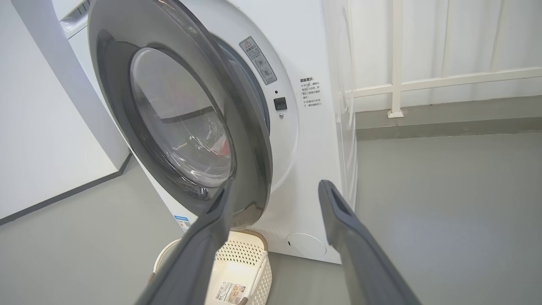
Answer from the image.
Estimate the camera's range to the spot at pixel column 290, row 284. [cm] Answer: Roughly 51.4 centimetres from the viewpoint.
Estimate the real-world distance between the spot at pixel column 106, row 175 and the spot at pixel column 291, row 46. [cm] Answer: 162.6 centimetres or so.
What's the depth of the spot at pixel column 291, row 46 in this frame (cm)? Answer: Roughly 29.5 centimetres from the viewpoint.
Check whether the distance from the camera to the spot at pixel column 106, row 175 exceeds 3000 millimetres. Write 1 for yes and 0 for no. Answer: 0
